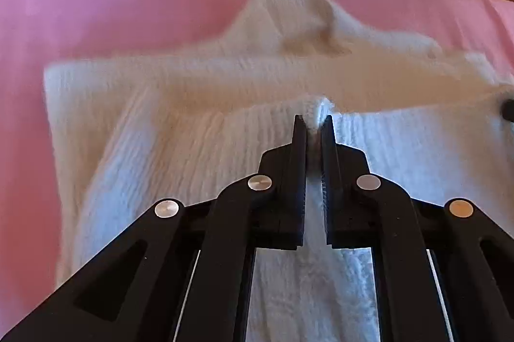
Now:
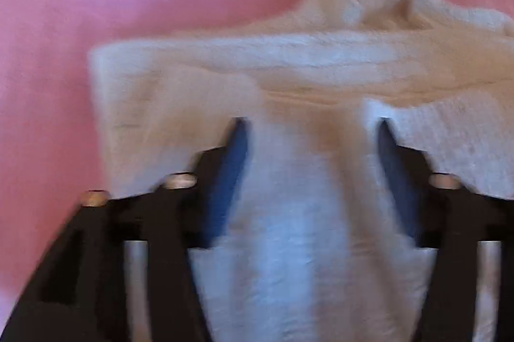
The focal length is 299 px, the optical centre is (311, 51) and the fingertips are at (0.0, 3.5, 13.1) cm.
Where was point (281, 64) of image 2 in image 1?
[206, 88]
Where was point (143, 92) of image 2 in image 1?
[92, 111]
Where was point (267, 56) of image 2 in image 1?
[194, 79]
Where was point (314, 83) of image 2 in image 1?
[235, 106]
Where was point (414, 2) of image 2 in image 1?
[335, 28]
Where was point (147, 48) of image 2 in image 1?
[92, 68]
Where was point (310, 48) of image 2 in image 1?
[233, 72]
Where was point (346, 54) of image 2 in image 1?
[266, 78]
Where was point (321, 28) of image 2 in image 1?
[244, 53]
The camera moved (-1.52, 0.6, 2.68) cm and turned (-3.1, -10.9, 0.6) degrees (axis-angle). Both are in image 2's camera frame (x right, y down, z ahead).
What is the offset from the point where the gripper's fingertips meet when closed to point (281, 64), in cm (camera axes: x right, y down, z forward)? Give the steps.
Match in image 1: (206, 88)
Lens distortion: too large to triangulate
Estimated depth ≈ 19.0 cm
Right of the camera = (x - centre x) * depth / focal length = (281 - 311) * 19.0 / 299 = -1.9 cm
Down from the camera = (y - centre y) * depth / focal length = (64 - 51) * 19.0 / 299 = 0.8 cm
Offset = (right, down, depth) - fingertips = (-1.9, 0.8, 19.0) - (0.0, 3.5, 13.1) = (-1.9, -2.7, 5.9) cm
Is that point where the fingertips would close? no
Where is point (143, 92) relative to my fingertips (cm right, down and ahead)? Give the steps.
Match in image 1: (92, 111)
Lens distortion: too large to triangulate
Estimated depth ≈ 16.2 cm
Right of the camera ≈ -10.3 cm
Down from the camera ≈ 2.6 cm
Offset = (right, down, depth) - fingertips = (-10.3, 2.6, 16.2) - (0.0, 3.5, 13.1) = (-10.3, -0.9, 3.1) cm
Is that point where the fingertips would close? no
